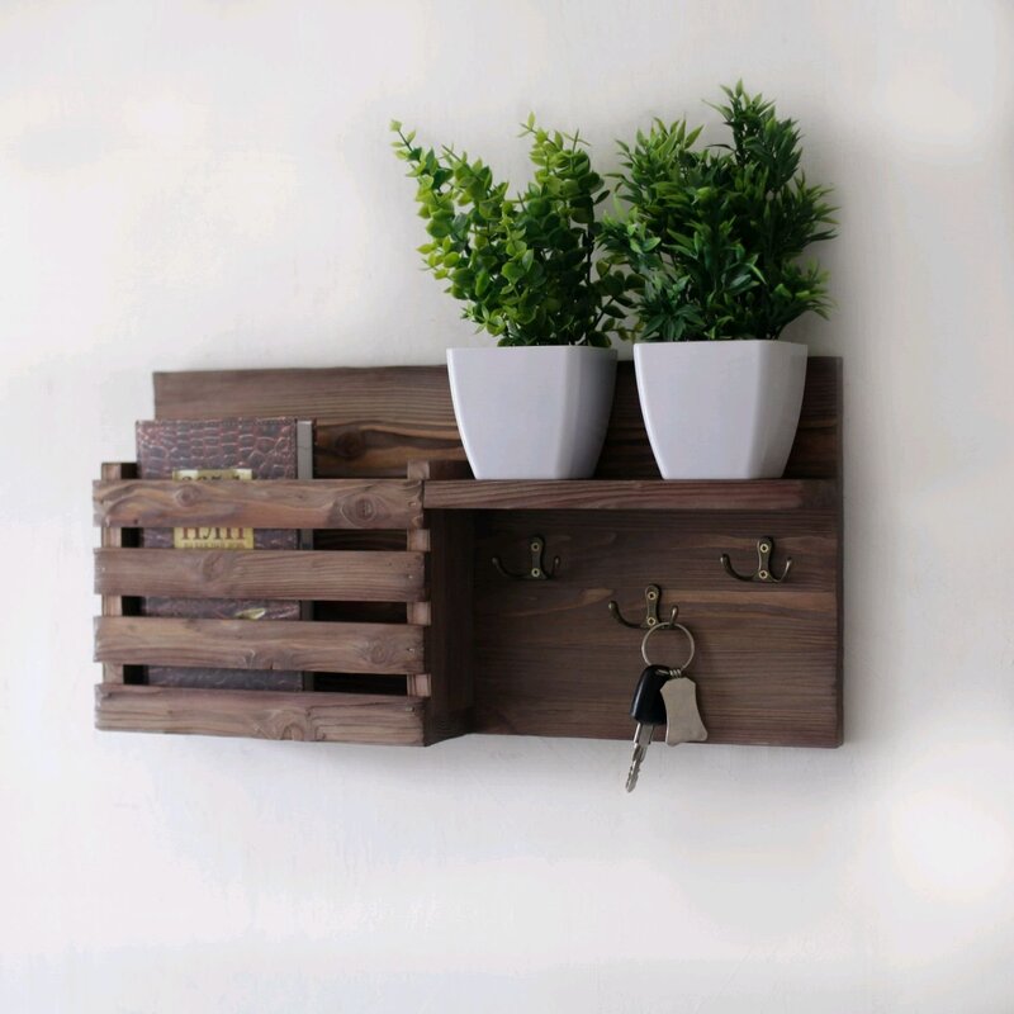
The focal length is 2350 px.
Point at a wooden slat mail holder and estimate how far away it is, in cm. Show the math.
Pixel: (274, 640)
Edge pixels: (96, 579), (441, 640)
Span in pixels = √((441 − 96)² + (640 − 579)²) = 350 px
Physical span ≈ 23.4 cm
Depth = focal length × physical span / span in pixels = 2350 × 23.4 / 350 = 157.1 cm
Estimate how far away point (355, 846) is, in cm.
167.4
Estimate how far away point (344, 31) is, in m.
1.66
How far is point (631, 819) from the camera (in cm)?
160.9
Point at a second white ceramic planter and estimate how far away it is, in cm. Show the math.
Pixel: (721, 406)
Edge pixels: (641, 403), (799, 408)
Span in pixels = √((799 − 641)² + (408 − 403)²) = 158 px
Physical span ≈ 9.8 cm
Depth = focal length × physical span / span in pixels = 2350 × 9.8 / 158 = 145.8 cm
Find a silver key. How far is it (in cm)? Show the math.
Pixel: (647, 715)
Edge pixels: (630, 791), (657, 666)
Span in pixels = √((657 − 630)² + (791 − 666)²) = 128 px
Physical span ≈ 8.4 cm
Depth = focal length × physical span / span in pixels = 2350 × 8.4 / 128 = 154.2 cm
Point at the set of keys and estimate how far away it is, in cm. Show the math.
Pixel: (664, 704)
Edge pixels: (631, 791), (678, 624)
Span in pixels = √((678 − 631)² + (791 − 624)²) = 173 px
Physical span ≈ 11.4 cm
Depth = focal length × physical span / span in pixels = 2350 × 11.4 / 173 = 154.9 cm
